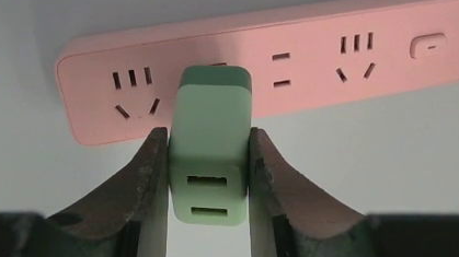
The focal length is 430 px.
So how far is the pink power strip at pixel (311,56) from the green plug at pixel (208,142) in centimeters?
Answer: They're about 7.8cm apart.
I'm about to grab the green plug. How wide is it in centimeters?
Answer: My estimate is 2.3cm.
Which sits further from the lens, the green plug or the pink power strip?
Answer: My answer is the pink power strip.
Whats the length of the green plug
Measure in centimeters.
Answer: 5.1cm, roughly.
